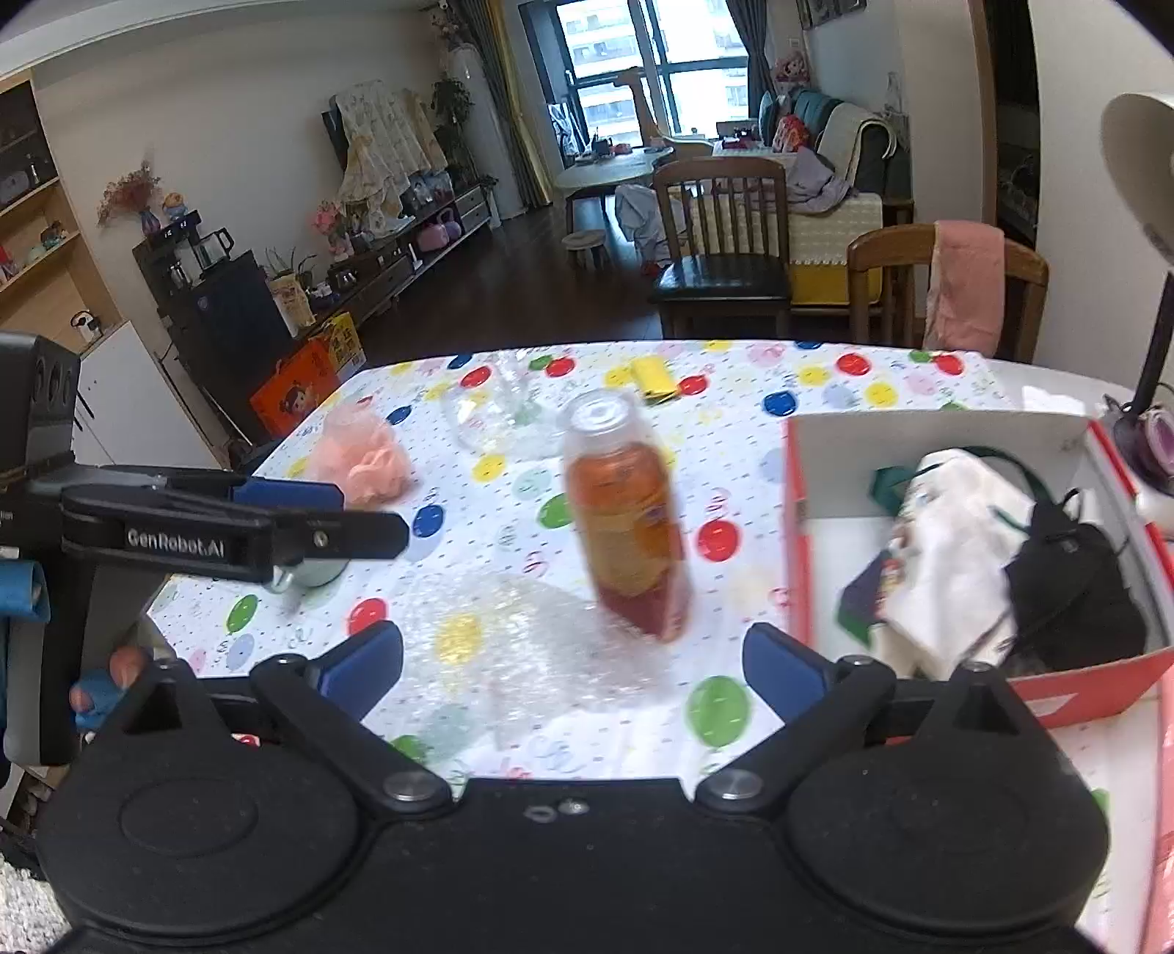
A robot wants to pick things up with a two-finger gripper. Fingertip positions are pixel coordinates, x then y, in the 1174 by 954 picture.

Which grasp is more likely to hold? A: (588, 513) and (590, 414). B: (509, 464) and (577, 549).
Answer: A

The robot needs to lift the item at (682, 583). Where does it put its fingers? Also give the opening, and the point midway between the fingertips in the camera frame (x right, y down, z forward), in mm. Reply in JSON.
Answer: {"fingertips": [[539, 460], [686, 451]], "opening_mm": 85, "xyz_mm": [19, -25, 306]}

